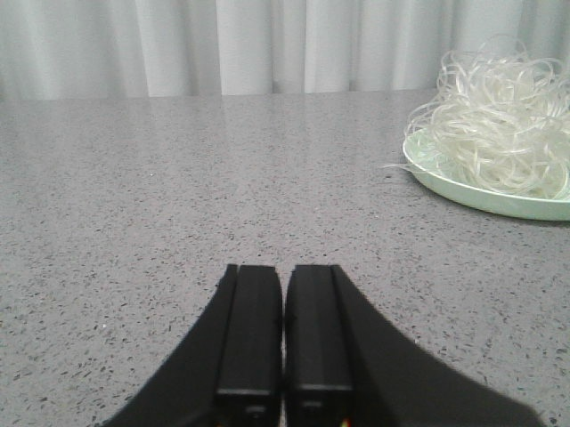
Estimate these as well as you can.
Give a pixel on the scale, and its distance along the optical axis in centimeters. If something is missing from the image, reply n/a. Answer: n/a
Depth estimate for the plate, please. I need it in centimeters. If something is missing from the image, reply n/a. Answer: Approximately 30.7 cm.
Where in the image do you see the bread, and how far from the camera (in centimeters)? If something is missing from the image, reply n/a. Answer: n/a
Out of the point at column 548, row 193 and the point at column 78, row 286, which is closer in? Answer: The nearer one is the point at column 78, row 286.
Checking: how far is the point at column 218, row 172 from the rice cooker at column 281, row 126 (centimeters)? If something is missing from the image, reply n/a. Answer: n/a
